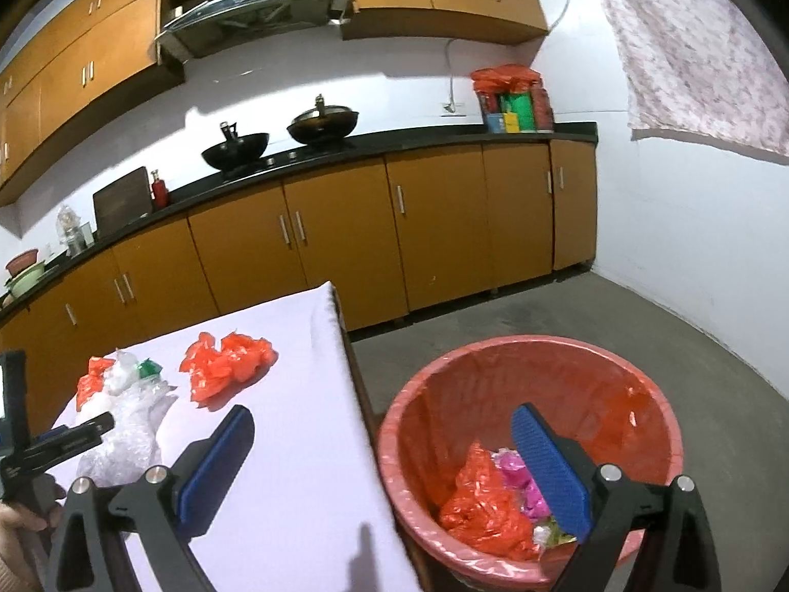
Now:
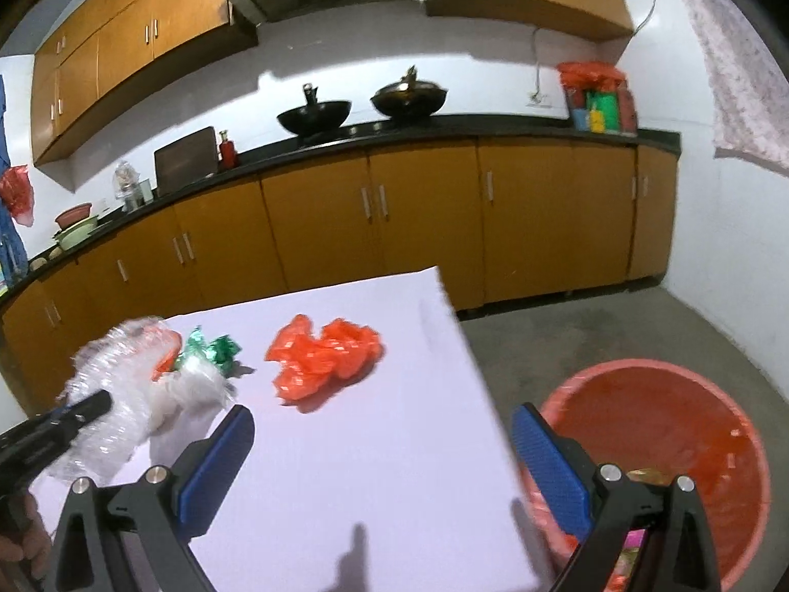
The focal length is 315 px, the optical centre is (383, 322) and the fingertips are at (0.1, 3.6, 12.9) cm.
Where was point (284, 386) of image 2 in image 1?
[193, 389]
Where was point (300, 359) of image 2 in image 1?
[203, 367]
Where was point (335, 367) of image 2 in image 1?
[232, 371]
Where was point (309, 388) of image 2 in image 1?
[213, 390]
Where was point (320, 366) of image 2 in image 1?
[219, 371]
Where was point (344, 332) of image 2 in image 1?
[237, 342]
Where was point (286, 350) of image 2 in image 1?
[192, 361]
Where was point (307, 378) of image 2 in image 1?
[209, 381]
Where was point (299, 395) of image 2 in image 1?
[204, 396]
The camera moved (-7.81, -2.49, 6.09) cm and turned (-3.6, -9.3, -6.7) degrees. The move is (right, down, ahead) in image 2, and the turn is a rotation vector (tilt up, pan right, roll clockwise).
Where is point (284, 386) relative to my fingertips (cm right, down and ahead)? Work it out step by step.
In image 1: (193, 389)
Lens distortion: too large to triangulate
Estimated depth ≈ 27.6 cm
Right of the camera ≈ -9.1 cm
Down from the camera ≈ 5.9 cm
From the fingertips = (right, down, depth) - fingertips = (-9.1, 5.9, 27.6) - (0.1, 3.6, 12.9) = (-9.2, 2.3, 14.7) cm
If I closed now, would that point be between the fingertips? no
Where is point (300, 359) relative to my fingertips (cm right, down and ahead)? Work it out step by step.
In image 1: (203, 367)
Lens distortion: too large to triangulate
Estimated depth ≈ 28.1 cm
Right of the camera ≈ -7.7 cm
Down from the camera ≈ 3.5 cm
From the fingertips = (right, down, depth) - fingertips = (-7.7, 3.5, 28.1) - (0.1, 3.6, 12.9) = (-7.8, -0.1, 15.2) cm
If I closed now, would that point be between the fingertips? no
